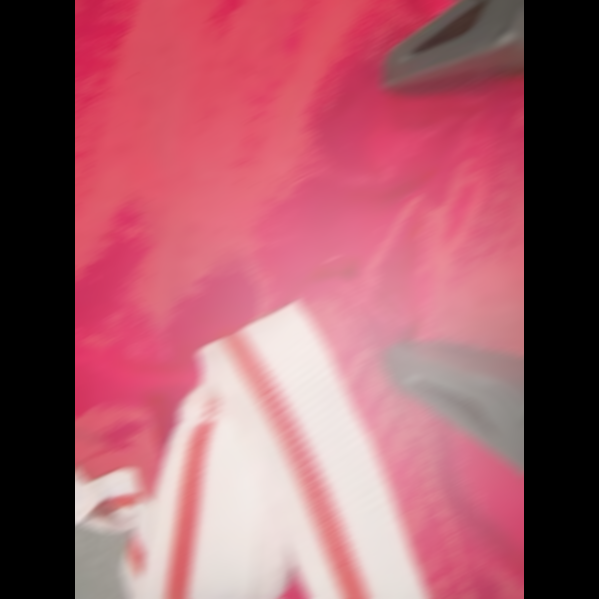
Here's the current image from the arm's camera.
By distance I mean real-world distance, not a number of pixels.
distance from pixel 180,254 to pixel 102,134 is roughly 1.6 inches
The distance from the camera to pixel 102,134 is 5.9 inches.
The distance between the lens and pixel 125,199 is 5.6 inches.
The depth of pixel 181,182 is 5.2 inches.
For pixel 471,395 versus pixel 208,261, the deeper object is pixel 208,261.
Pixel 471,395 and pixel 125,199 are 3.6 inches apart.
